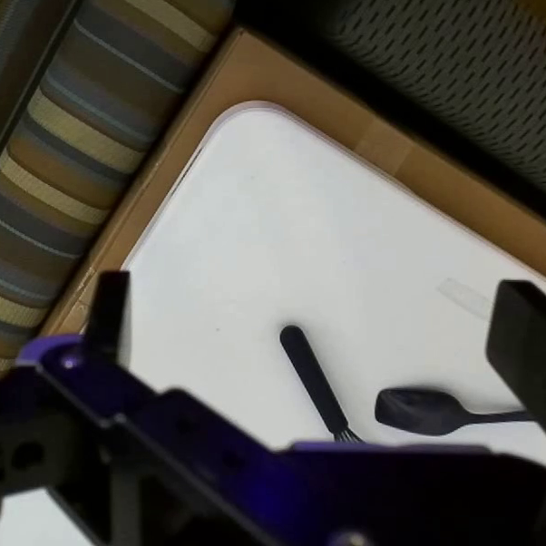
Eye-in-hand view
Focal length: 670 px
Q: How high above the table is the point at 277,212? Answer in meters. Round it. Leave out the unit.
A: 0.00
